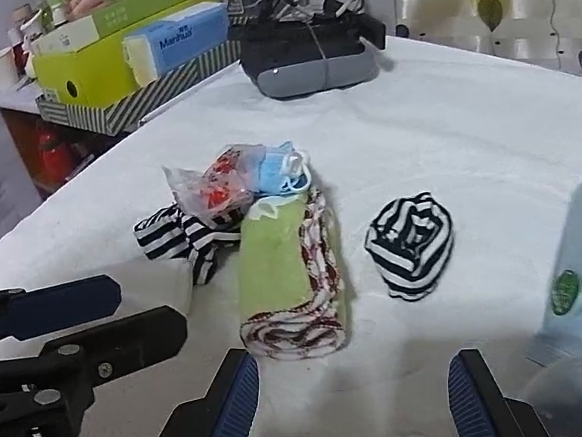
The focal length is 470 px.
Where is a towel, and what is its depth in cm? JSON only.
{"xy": [292, 278], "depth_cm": 22.6}
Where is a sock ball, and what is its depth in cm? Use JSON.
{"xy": [411, 245], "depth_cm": 26.2}
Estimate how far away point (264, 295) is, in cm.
22.3
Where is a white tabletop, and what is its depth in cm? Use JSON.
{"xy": [505, 130], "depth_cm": 38.5}
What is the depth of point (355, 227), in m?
0.310
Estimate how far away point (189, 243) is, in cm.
27.8
